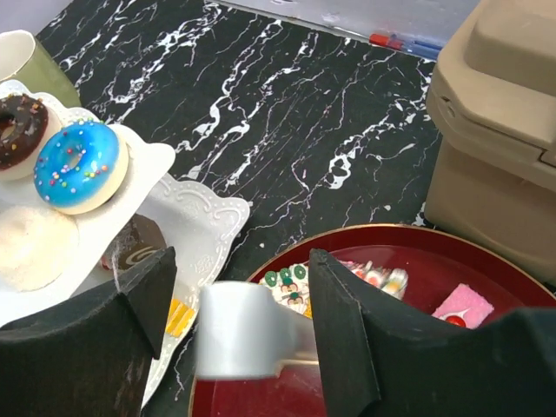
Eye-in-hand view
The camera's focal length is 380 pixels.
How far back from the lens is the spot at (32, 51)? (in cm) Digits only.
39.0
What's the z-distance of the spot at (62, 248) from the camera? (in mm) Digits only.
236
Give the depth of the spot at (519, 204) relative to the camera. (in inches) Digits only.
9.6
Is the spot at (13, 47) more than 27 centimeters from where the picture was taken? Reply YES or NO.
YES
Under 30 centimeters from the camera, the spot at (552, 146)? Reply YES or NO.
YES
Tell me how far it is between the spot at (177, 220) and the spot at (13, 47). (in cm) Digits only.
28.8
